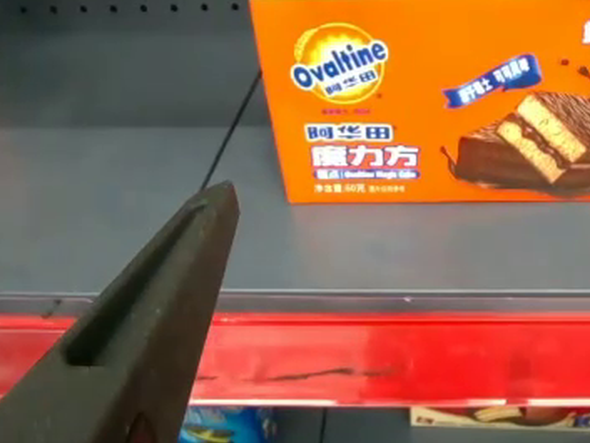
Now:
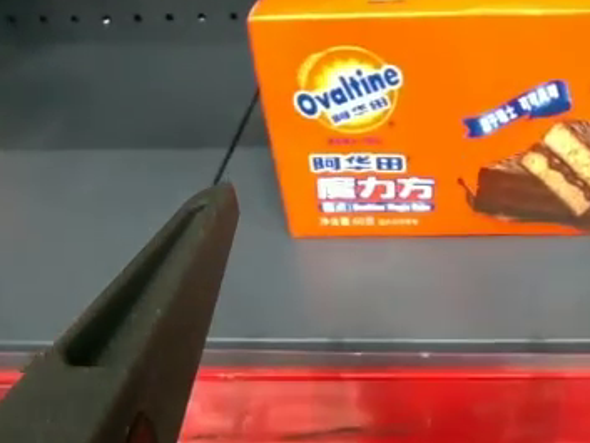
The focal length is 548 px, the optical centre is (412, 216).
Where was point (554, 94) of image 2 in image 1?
[524, 67]
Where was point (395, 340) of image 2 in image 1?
[382, 289]
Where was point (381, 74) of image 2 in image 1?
[369, 49]
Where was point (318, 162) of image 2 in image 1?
[313, 132]
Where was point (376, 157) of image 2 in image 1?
[366, 127]
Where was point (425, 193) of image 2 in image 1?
[410, 160]
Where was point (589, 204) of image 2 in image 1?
[561, 172]
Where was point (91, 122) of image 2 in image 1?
[101, 103]
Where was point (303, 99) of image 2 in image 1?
[299, 72]
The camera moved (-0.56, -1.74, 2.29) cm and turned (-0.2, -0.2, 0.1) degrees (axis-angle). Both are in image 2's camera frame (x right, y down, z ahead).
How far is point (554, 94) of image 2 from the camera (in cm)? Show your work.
In image 1: (524, 67)
Lens distortion: small
Without the rotation = (524, 67) rotated by (0.2, 0.2, -0.1) degrees = (526, 65)
Parallax in y = 65 − 94 = -29 px
Pixels from centre = 65 − 216 = -151 px
Depth = (focal length × move down − pixels from centre × move ahead) ÷ parallax = (548 × (-1.74) − (-151) × 2.29) ÷ (-29) = (-953.52 − (-345.79)) ÷ (-29) = -607.73 ÷ (-29) = 21.0 cm
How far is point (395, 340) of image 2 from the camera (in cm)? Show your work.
In image 1: (382, 289)
Lens distortion: small
Without the rotation = (382, 289) rotated by (0.2, 0.2, -0.1) degrees = (384, 287)
Parallax in y = 287 − 340 = -53 px
Pixels from centre = 287 − 216 = 71 px
Depth = (focal length × move down − pixels from centre × move ahead) ÷ parallax = (548 × (-1.74) − 71 × 2.29) ÷ (-53) = (-953.52 − 162.59) ÷ (-53) = -1116.11 ÷ (-53) = 21.1 cm
